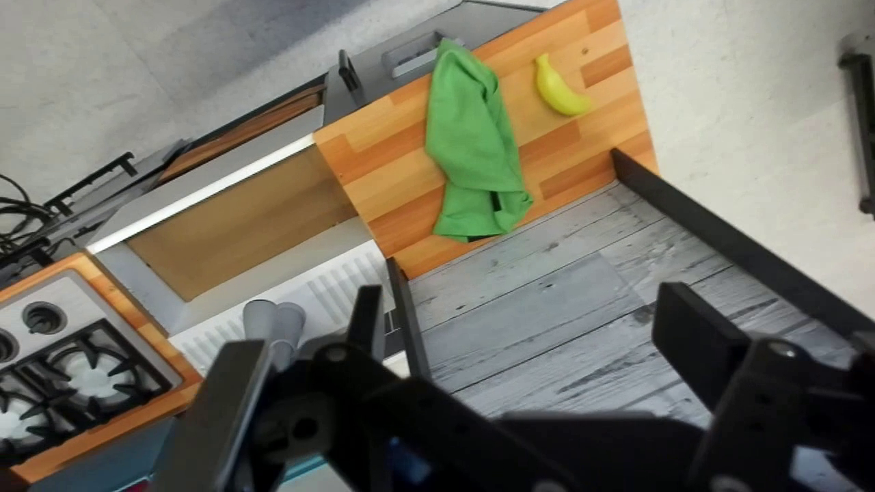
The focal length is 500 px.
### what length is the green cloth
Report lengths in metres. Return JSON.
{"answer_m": 0.233}

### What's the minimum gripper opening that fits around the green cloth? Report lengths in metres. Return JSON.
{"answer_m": 0.105}

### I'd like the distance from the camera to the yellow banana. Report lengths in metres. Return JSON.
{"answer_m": 0.594}

